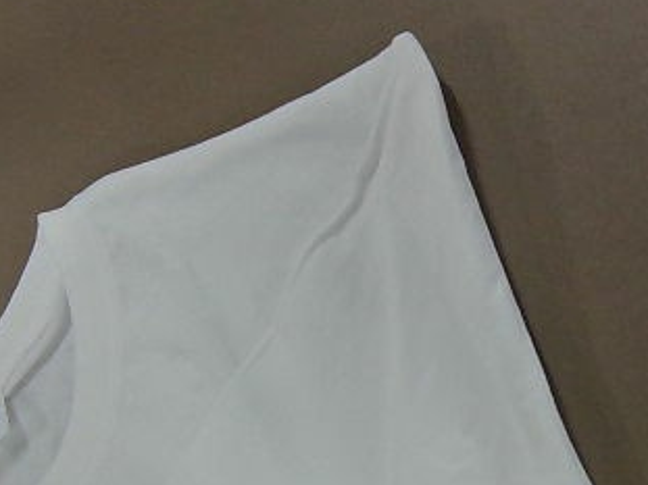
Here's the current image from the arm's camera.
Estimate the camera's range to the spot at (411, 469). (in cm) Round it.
34
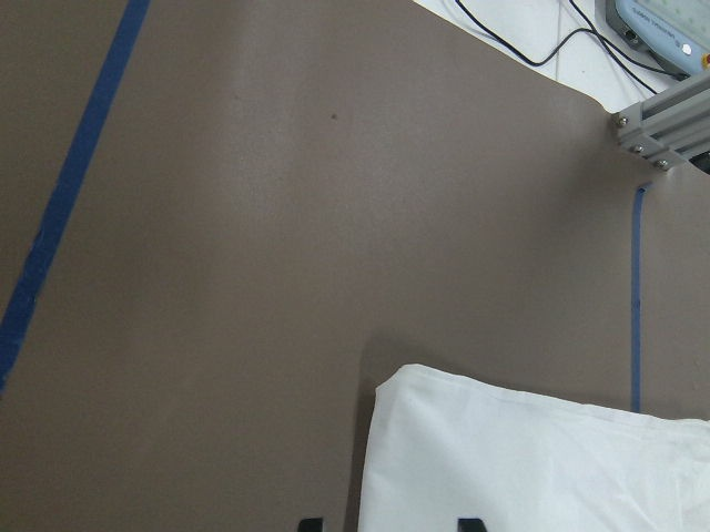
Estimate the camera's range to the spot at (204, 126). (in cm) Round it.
28
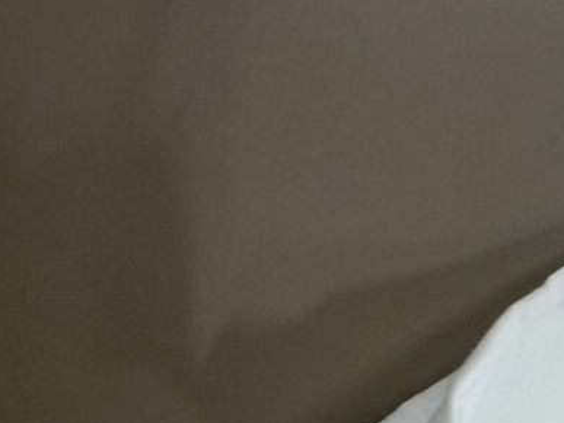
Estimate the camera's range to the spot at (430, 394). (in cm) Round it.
19
